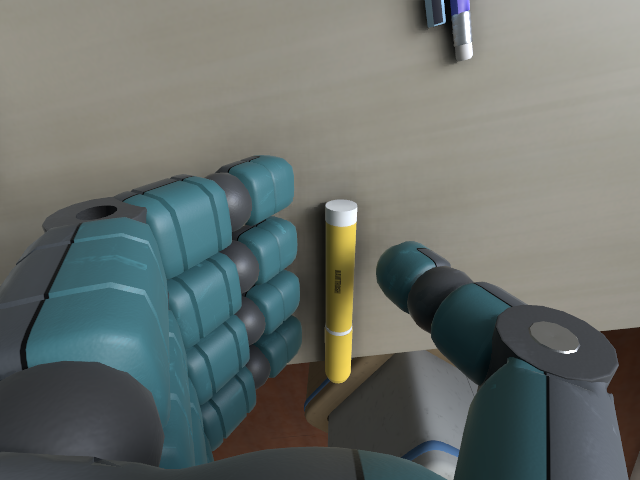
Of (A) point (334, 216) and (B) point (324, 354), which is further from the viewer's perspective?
(B) point (324, 354)

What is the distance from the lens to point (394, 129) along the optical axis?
170mm

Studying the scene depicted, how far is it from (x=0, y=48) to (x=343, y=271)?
191 mm

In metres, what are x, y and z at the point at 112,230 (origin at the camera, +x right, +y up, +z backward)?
(-0.048, 0.002, -0.082)

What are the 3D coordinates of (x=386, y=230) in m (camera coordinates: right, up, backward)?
(0.036, 0.005, -0.195)

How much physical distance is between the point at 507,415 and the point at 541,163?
0.135 metres

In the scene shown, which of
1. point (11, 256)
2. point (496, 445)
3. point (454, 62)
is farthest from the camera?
point (11, 256)

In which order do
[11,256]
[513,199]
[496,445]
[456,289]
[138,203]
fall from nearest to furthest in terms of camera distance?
1. [496,445]
2. [138,203]
3. [456,289]
4. [513,199]
5. [11,256]

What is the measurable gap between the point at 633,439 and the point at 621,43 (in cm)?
188.7

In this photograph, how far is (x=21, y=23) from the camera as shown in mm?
157

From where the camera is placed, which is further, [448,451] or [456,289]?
[448,451]

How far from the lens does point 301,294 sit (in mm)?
219

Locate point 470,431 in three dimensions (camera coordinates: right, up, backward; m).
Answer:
(0.038, -0.049, -0.091)

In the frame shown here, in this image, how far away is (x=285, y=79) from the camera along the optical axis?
162mm

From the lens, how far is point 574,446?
0.249 ft

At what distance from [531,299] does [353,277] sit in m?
0.109

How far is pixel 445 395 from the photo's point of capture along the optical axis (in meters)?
0.540

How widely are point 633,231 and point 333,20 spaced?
0.186 meters

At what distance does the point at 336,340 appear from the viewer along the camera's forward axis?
0.213 meters

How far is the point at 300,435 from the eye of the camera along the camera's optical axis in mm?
1502

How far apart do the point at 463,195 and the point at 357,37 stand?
92 millimetres

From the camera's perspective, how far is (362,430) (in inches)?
22.83

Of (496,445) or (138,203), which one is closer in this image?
(496,445)
